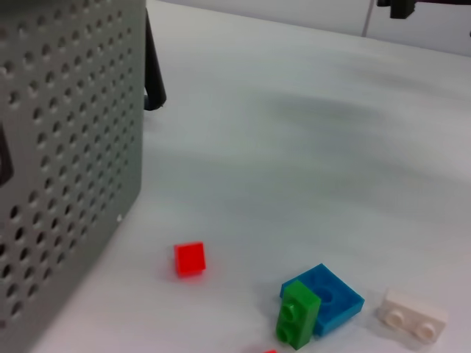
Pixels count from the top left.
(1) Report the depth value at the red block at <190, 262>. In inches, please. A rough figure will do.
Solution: 10 in.
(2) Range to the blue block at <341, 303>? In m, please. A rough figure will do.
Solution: 0.23 m.
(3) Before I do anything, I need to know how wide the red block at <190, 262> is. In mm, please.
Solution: 16 mm.
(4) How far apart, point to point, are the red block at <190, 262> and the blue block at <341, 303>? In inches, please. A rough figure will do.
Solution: 3 in.
